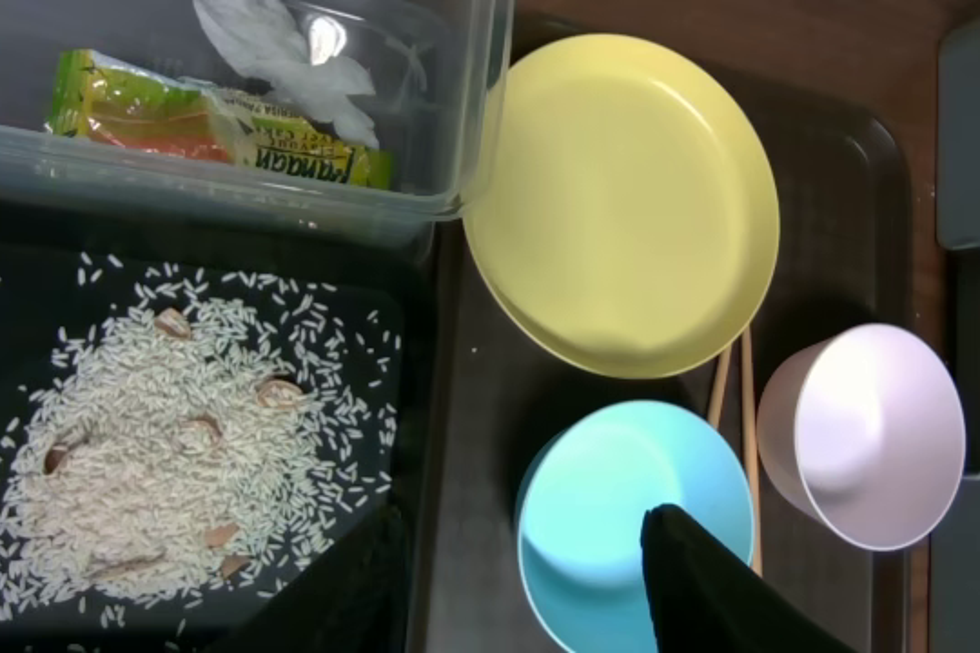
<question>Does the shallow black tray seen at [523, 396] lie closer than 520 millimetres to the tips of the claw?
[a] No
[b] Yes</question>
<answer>[b] Yes</answer>
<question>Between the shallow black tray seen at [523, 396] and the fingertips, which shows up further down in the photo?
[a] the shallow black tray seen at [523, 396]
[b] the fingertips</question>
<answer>[b] the fingertips</answer>
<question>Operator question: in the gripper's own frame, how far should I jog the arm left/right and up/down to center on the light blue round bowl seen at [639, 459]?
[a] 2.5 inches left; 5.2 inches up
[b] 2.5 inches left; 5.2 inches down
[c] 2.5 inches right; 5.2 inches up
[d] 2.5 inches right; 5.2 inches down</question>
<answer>[d] 2.5 inches right; 5.2 inches down</answer>
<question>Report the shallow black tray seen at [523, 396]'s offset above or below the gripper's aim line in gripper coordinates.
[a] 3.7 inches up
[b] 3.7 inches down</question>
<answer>[b] 3.7 inches down</answer>
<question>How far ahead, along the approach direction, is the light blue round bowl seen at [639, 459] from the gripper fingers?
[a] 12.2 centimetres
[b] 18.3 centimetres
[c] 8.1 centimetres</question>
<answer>[b] 18.3 centimetres</answer>
